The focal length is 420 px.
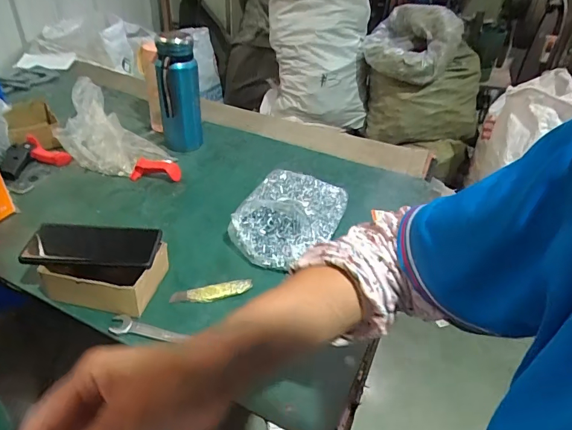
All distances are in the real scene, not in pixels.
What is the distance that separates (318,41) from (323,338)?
1285mm

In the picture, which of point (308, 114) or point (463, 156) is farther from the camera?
point (308, 114)

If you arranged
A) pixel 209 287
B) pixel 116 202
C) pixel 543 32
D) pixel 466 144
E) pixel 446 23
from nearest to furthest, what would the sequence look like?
pixel 209 287 < pixel 116 202 < pixel 446 23 < pixel 543 32 < pixel 466 144

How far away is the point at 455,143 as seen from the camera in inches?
62.03

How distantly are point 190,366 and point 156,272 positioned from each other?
293 mm

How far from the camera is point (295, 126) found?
1.02 m

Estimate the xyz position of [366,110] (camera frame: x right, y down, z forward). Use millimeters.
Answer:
(354, -457, 1839)

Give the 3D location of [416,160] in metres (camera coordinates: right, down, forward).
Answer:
(0.293, -0.122, 0.938)

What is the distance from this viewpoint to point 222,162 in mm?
972

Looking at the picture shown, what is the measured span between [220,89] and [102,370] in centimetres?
161.6

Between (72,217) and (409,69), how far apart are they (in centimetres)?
113.6

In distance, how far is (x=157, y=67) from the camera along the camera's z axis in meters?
0.69

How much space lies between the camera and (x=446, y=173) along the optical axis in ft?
5.32

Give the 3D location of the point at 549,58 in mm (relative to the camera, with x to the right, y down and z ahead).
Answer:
(764, -454, 1215)

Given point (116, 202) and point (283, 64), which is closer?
point (116, 202)

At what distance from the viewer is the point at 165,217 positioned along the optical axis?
69.8 cm

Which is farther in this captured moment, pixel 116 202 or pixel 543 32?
pixel 543 32

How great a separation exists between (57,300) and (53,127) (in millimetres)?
345

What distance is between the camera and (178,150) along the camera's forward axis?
2.899 ft

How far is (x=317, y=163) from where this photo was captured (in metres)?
0.95

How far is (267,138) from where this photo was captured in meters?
0.99

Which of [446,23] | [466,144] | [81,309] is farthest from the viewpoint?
[466,144]

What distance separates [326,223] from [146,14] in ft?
3.98
